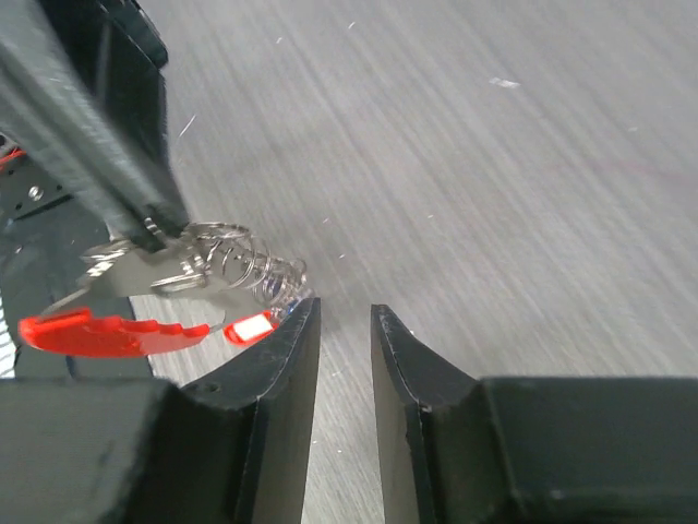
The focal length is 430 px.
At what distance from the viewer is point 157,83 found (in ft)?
0.495

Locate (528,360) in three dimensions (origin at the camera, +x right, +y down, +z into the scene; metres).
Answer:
(0.126, 0.071, 0.303)

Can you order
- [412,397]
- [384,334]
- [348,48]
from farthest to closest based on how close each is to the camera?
[348,48]
[384,334]
[412,397]

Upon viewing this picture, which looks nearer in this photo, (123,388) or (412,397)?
(123,388)

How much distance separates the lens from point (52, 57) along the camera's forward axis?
10.0 centimetres

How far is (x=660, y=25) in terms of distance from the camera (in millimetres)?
379

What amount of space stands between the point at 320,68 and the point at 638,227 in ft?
1.004

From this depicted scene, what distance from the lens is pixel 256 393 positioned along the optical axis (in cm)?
7.1

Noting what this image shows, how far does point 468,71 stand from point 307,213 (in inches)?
7.76

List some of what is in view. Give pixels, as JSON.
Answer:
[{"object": "keyring", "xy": [242, 261]}]

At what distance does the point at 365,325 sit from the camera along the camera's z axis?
0.323 meters

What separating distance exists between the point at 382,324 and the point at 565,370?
23.7 cm

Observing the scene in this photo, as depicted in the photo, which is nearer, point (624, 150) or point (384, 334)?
point (384, 334)

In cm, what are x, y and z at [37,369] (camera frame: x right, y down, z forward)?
(-25.0, 8.6, 33.7)

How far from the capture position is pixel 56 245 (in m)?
0.372

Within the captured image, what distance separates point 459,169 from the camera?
1.166 feet

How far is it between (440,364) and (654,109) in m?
0.384

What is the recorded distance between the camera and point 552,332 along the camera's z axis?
0.307 meters
